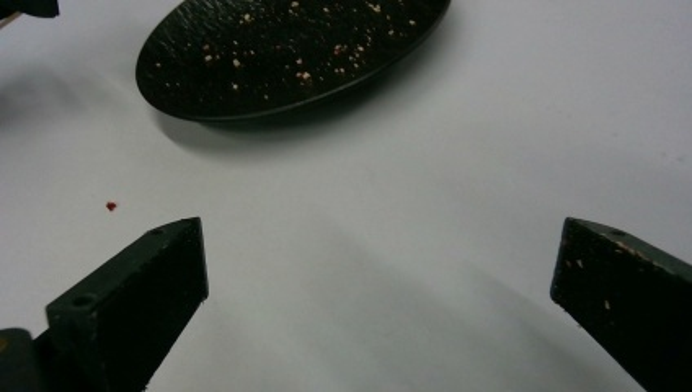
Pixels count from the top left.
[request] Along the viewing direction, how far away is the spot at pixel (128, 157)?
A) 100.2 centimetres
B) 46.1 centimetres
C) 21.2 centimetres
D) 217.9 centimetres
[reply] C
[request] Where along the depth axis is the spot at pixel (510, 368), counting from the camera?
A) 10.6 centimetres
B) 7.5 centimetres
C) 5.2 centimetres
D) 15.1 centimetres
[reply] A
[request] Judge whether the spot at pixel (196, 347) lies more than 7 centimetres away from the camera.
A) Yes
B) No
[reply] A
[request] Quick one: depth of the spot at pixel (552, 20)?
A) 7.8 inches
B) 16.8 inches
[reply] A
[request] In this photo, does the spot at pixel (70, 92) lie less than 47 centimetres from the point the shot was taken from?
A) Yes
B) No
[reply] A
